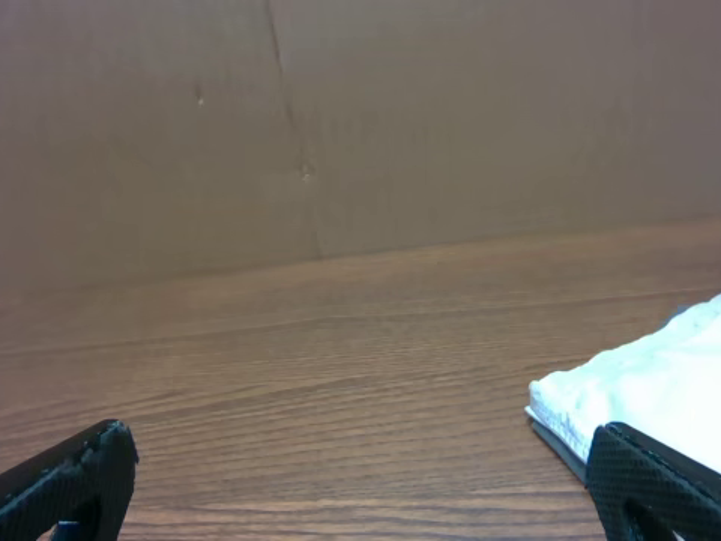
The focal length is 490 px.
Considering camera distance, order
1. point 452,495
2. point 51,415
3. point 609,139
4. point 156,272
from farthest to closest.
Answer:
1. point 156,272
2. point 609,139
3. point 51,415
4. point 452,495

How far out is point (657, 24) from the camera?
50.9 cm

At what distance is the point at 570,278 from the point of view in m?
0.50

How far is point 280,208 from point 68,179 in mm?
273

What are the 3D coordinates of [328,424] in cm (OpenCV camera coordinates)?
(-2.4, 11.5, 36.6)

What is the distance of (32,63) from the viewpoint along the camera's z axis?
1.810ft

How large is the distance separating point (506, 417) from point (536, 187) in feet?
1.12

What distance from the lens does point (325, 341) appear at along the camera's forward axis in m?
0.47

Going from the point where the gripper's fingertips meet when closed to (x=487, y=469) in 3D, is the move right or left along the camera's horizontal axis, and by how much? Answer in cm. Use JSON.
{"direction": "right", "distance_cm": 8.0}

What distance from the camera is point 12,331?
600 mm

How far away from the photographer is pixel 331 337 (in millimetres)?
473

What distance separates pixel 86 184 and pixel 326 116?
32.3 cm

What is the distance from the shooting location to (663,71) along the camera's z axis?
0.53 m

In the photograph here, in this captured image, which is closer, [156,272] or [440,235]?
[440,235]

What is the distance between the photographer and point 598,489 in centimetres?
9.2

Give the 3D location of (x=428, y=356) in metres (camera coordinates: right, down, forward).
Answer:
(0.059, 0.074, 0.421)

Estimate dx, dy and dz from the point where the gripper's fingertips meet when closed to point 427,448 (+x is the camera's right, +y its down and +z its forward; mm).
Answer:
(45, 86, 234)

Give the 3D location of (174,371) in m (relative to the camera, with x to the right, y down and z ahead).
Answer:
(-0.176, 0.096, 0.463)

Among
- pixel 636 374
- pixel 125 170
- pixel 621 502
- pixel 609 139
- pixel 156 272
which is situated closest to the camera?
pixel 621 502

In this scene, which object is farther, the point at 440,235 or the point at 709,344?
the point at 440,235

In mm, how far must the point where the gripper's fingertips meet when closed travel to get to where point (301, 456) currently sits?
268

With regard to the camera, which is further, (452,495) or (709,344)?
(709,344)

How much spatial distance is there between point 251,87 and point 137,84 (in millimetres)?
133

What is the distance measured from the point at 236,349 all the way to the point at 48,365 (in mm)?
209

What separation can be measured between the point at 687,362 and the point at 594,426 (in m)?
0.09

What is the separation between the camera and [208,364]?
464 mm

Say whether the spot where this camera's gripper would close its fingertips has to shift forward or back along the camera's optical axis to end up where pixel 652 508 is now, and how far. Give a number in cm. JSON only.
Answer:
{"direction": "back", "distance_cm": 1.9}
